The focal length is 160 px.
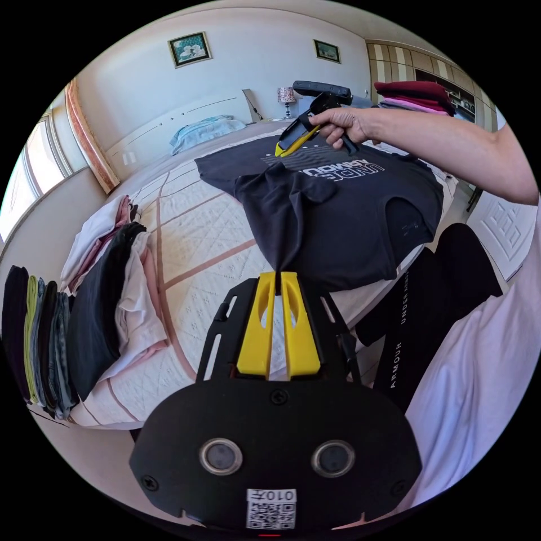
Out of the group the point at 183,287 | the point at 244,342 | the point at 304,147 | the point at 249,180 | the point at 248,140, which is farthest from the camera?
the point at 248,140

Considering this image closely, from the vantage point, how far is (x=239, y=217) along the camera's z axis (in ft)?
0.86

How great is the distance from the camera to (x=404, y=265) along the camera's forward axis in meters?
0.25

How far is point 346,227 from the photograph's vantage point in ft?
0.73

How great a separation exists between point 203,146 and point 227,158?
0.78m

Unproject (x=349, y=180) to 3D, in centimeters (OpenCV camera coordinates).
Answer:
(17.0, -21.4, 29.3)

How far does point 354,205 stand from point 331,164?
203mm

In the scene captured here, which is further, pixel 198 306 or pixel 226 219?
pixel 226 219

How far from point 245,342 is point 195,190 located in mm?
467

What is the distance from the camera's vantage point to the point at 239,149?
582 mm

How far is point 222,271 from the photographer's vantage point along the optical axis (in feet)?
0.68

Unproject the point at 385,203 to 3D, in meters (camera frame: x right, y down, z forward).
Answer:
(0.205, -0.133, 0.230)

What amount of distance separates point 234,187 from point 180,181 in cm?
36.8

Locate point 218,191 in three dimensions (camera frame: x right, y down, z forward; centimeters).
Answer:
(-13.6, -20.7, 34.4)

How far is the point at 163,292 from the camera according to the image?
20.0 cm

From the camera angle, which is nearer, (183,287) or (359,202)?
(183,287)

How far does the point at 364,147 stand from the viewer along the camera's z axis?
42.4 cm

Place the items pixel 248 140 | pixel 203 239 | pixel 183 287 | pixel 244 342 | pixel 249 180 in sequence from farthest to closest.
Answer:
pixel 248 140 → pixel 249 180 → pixel 203 239 → pixel 183 287 → pixel 244 342

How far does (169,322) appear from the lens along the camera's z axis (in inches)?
7.01

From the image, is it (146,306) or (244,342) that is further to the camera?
(146,306)

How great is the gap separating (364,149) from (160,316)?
765 millimetres

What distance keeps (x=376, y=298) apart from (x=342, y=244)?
0.375 ft

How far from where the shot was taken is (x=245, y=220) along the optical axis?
25.6cm
